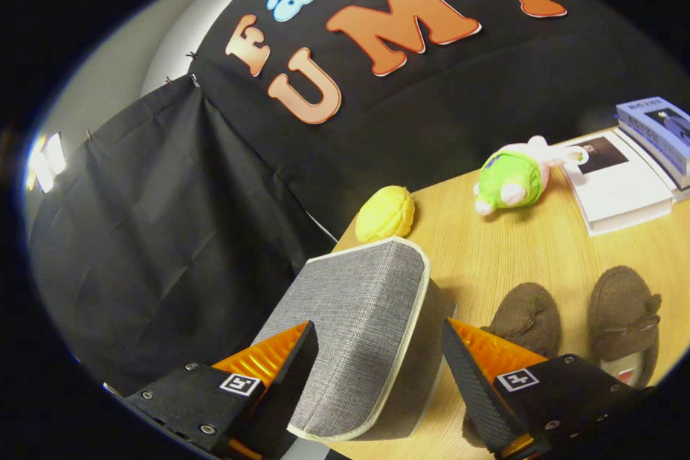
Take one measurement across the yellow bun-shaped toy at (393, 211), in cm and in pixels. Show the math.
Real size ~ 15.3 cm
Edge pixels: (355, 218), (415, 208)
Size in the image = sqrt((415 - 355)**2 + (218 - 208)**2) = 61 px
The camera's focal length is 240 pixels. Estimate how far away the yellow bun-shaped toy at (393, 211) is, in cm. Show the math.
Depth = focal length * real size / size in the image = 240 * 15.3 / 61 = 60.2 cm
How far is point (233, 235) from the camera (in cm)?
90.3
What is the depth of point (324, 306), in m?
0.251
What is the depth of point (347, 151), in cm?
87.3
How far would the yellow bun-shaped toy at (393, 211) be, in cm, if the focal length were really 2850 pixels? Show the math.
Depth = focal length * real size / size in the image = 2850 * 15.3 / 61 = 714.8 cm
